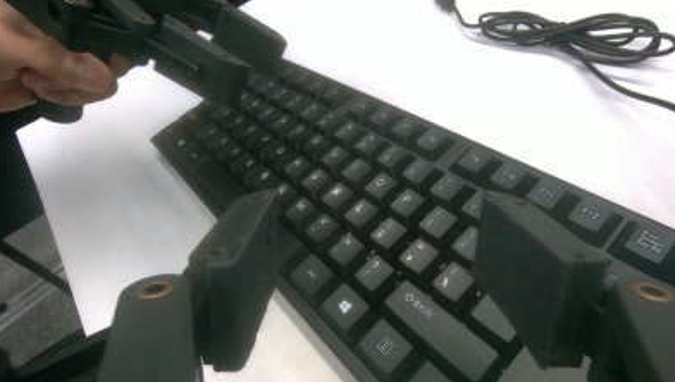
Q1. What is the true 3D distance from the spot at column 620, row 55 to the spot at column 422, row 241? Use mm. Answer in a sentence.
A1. I'd say 191 millimeters.

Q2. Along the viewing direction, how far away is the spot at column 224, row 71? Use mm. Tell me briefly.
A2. Approximately 166 millimeters.

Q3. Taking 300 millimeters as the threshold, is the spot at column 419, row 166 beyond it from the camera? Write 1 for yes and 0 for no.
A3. 0

